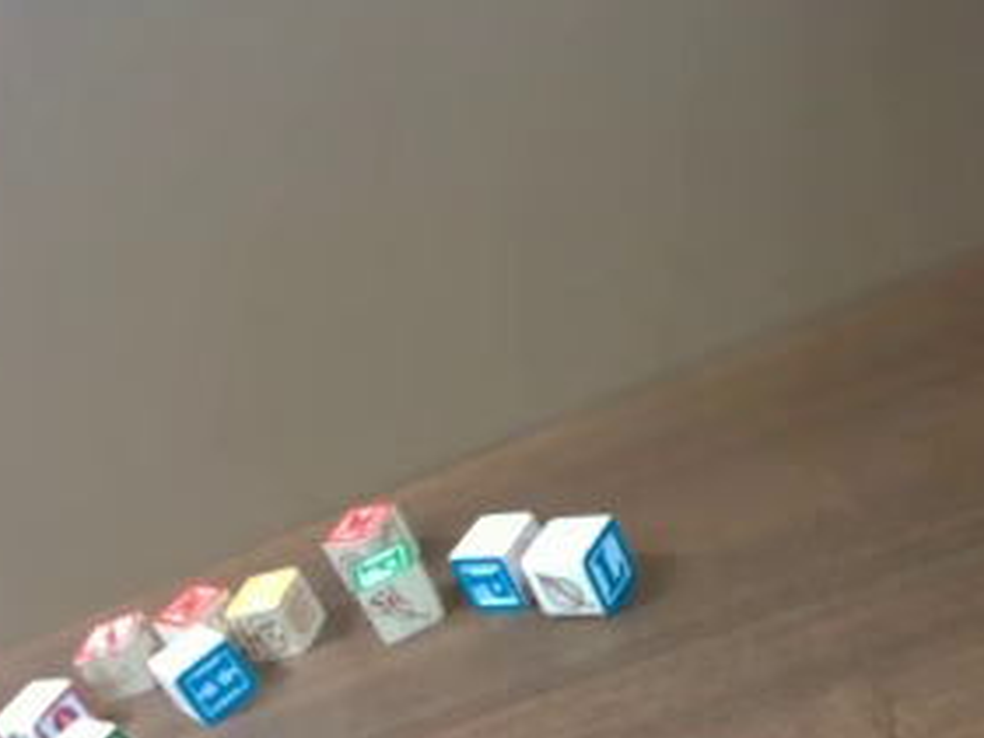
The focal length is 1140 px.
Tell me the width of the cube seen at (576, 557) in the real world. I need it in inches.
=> 1.7
